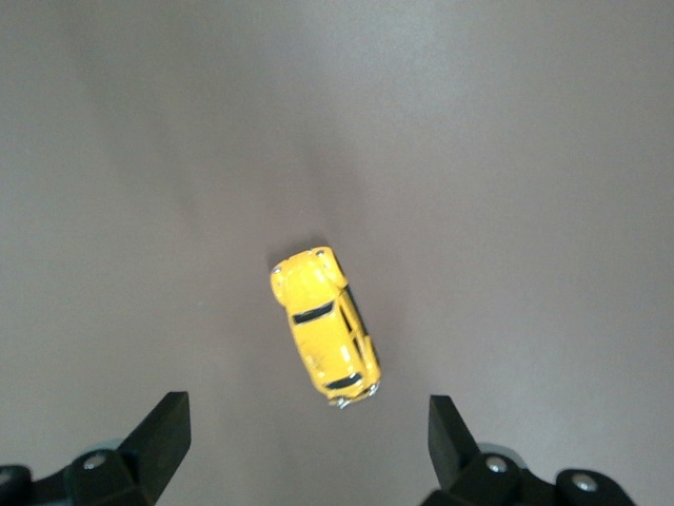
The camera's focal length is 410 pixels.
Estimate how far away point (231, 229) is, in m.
0.293
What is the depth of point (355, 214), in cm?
28.2
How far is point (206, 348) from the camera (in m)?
0.307
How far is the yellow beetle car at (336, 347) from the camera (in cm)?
28.6
